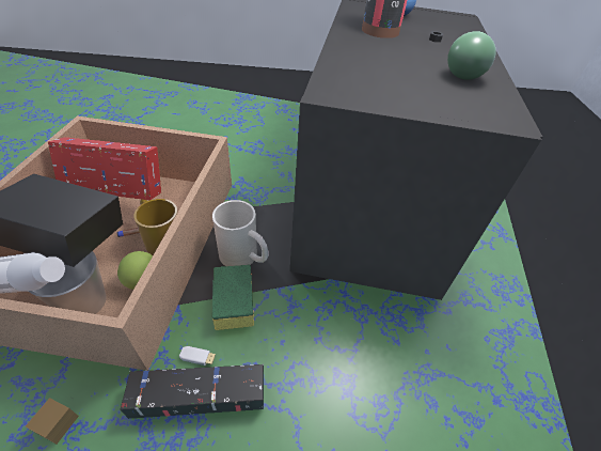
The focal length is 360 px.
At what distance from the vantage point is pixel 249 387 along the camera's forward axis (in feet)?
1.501

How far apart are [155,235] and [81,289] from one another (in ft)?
0.431

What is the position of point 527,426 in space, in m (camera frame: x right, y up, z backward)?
(0.302, -0.267, -0.476)

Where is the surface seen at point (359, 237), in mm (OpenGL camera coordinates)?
(88, -18, -532)

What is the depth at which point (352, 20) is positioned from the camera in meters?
0.605

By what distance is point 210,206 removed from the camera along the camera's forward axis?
25.82 inches

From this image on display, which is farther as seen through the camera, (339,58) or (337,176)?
(339,58)

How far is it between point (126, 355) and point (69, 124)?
18.42 inches

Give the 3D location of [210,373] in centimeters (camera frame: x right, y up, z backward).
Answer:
(-11.4, -18.9, -46.7)

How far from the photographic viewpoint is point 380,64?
483mm

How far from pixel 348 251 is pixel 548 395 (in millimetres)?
344

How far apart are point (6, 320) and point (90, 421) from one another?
160 millimetres

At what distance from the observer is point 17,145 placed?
0.823m

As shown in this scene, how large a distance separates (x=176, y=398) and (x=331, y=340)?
0.734 ft

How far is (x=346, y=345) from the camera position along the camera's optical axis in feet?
1.771

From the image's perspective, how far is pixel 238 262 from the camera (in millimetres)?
611

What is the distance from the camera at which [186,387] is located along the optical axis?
454 millimetres

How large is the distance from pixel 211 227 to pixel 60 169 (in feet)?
0.888

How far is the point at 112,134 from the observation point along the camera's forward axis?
2.329 feet
